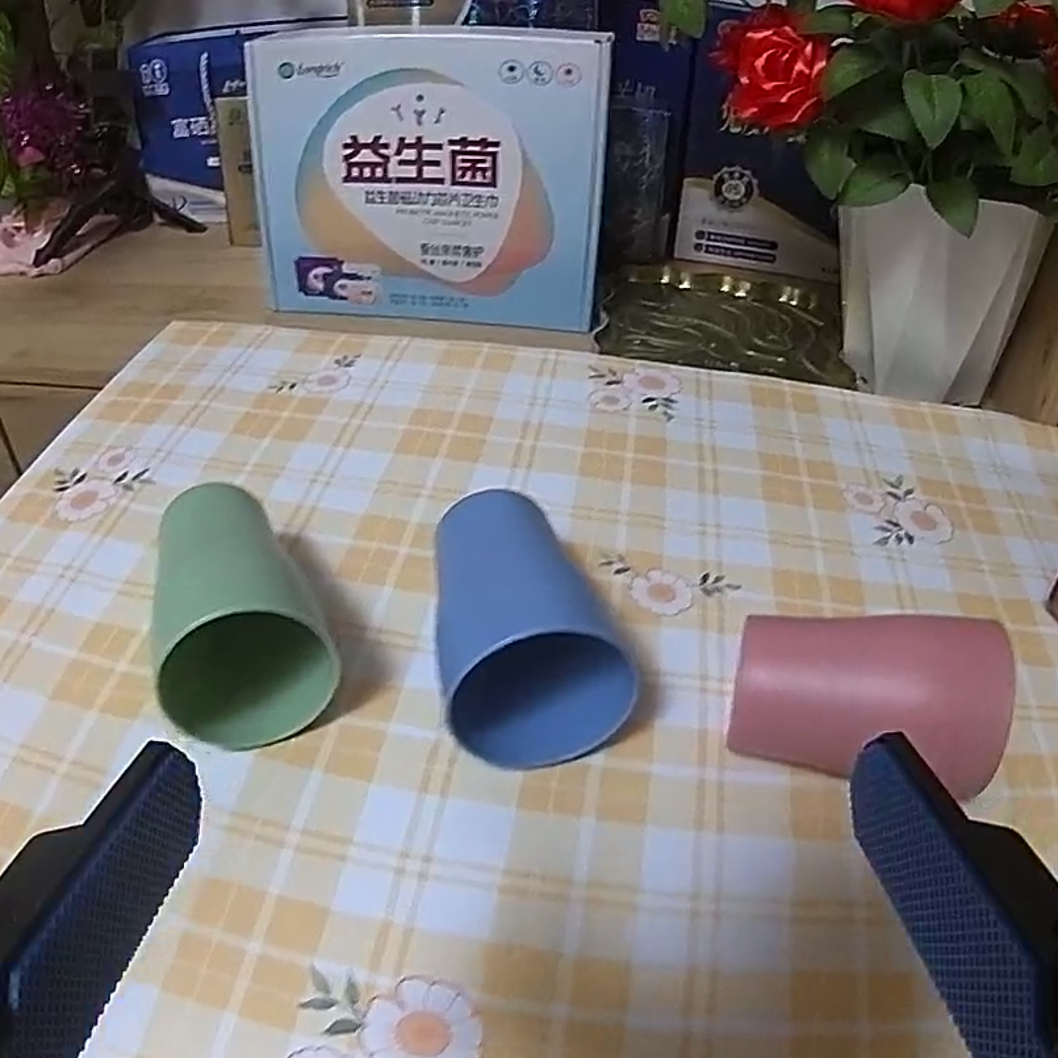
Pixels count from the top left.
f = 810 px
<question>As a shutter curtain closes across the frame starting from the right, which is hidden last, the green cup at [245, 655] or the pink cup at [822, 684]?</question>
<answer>The green cup</answer>
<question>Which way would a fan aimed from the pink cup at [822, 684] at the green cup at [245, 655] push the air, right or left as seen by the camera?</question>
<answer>Left</answer>
